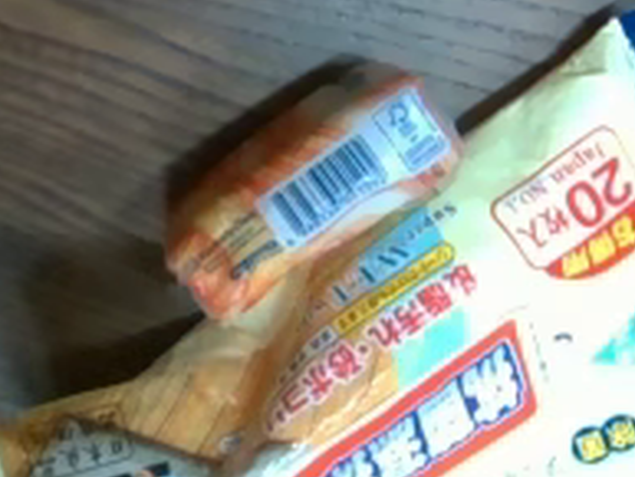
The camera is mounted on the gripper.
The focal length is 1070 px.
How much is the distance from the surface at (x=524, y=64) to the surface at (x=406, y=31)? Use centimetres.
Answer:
3.4
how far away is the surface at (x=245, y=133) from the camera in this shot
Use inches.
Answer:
12.1
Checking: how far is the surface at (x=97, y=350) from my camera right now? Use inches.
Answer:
12.4
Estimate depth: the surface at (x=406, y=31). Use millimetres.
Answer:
306
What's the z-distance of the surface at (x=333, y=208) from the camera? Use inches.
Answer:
10.2
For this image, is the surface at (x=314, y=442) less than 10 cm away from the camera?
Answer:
no
